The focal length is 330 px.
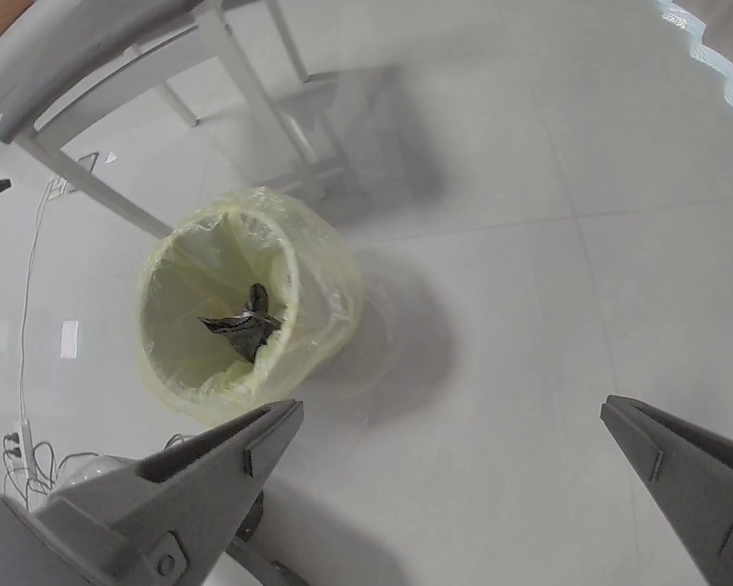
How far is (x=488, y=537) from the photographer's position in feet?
1.457

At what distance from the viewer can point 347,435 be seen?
0.535 meters

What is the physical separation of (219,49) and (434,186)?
0.426 m

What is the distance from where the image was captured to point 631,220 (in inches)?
18.85

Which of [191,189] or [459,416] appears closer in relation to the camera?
[459,416]

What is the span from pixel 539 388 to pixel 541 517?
0.713ft

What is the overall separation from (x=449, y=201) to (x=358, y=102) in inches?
13.46

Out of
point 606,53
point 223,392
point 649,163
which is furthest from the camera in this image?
point 606,53

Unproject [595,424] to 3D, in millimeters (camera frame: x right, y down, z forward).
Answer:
(356, 232, 435)

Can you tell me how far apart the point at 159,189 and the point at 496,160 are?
820 millimetres

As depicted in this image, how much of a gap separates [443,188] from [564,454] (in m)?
0.519

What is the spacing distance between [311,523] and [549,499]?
39.2 centimetres

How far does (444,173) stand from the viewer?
0.593 metres

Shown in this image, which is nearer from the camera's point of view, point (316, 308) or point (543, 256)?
point (316, 308)

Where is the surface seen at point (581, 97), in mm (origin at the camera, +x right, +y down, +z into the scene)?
(483, -449, 557)

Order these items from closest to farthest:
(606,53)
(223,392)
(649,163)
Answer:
(223,392) → (649,163) → (606,53)

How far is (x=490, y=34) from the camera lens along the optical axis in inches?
25.88

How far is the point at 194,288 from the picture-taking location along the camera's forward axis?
436mm

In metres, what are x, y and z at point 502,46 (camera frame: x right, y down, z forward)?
(0.323, -0.632, 0.639)

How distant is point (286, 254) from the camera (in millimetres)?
352

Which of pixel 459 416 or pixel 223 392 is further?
pixel 459 416

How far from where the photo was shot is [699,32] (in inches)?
18.79

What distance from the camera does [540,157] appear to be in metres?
0.552
